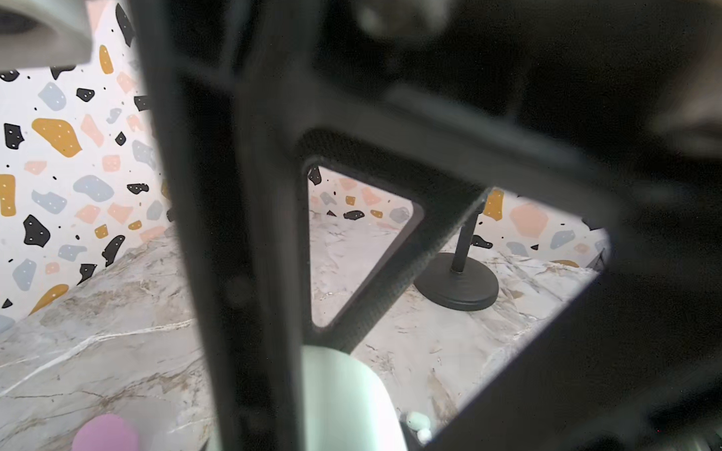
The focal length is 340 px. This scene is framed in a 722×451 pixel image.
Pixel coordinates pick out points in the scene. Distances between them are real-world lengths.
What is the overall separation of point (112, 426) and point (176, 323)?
0.148 metres

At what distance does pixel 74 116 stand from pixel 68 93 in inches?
1.07

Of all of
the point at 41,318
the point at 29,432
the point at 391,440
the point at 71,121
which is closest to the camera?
the point at 391,440

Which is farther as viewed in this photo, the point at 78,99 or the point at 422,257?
the point at 78,99

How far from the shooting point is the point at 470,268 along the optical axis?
0.521m

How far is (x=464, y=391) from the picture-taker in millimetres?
355

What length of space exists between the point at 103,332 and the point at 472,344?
1.475 feet

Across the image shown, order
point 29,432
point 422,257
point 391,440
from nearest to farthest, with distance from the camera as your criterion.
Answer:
1. point 391,440
2. point 422,257
3. point 29,432

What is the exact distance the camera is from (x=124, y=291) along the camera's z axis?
0.428 m

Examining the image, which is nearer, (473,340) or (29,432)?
(29,432)

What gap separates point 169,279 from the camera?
461mm

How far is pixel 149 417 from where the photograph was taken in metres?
0.285

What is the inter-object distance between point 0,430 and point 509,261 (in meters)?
0.670

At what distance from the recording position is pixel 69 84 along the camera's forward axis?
0.416 m

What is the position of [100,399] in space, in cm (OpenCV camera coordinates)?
(-26.4, 16.5, 29.1)

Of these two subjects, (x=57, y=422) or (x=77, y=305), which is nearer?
(x=57, y=422)

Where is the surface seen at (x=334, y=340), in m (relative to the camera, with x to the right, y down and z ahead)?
(-0.009, 0.035, 0.104)

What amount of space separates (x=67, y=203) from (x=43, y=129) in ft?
0.317

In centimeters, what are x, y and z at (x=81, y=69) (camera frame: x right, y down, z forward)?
(-38.8, -20.3, 42.8)

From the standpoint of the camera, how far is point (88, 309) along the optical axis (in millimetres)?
391

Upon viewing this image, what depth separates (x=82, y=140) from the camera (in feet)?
1.446

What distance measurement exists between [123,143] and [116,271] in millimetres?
196

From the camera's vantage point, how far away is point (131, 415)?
28.3 centimetres
